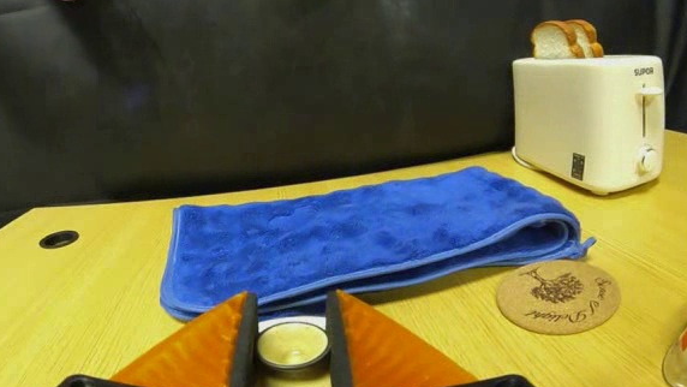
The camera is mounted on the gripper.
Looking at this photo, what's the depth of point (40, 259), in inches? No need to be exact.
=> About 13 inches
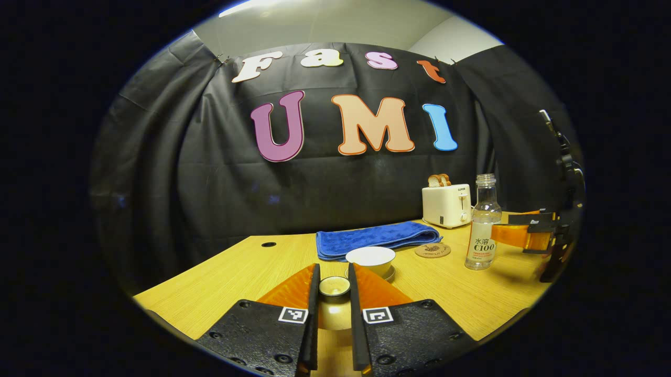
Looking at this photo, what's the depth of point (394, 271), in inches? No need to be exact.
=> About 10 inches
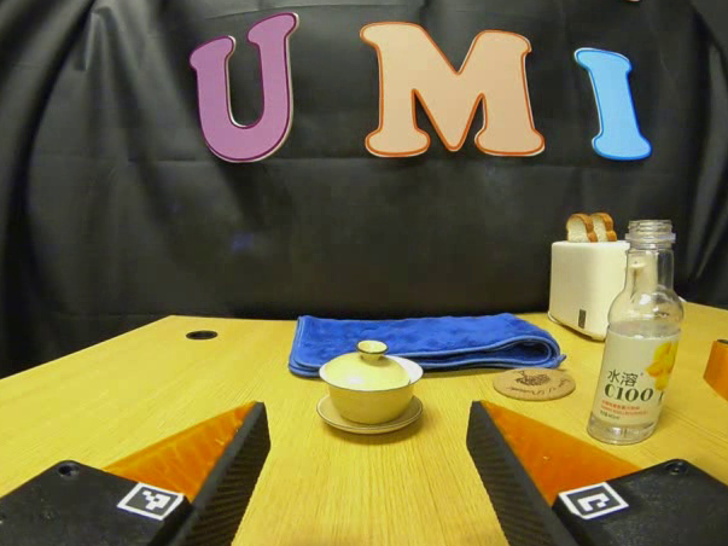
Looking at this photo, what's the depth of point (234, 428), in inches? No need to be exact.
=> About 5 inches
